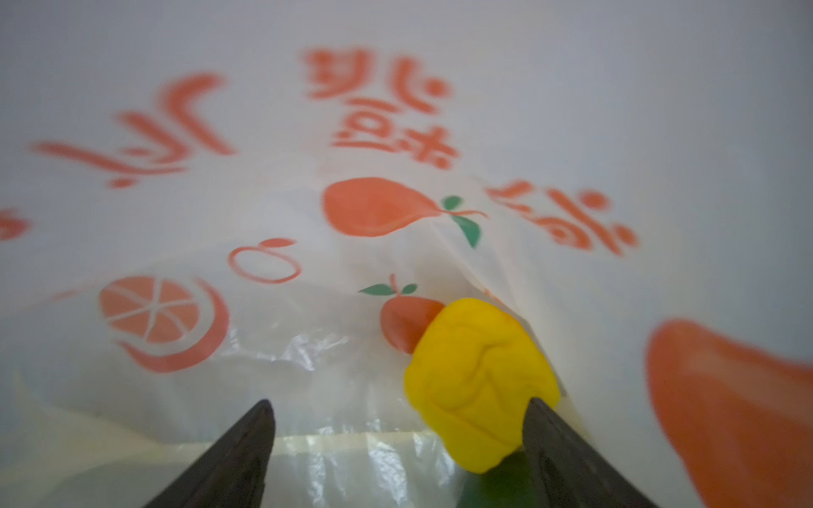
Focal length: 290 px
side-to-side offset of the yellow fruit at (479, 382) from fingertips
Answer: 38 millimeters to the right
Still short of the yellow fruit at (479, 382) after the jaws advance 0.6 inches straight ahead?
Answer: yep
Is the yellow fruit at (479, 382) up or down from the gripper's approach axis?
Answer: down
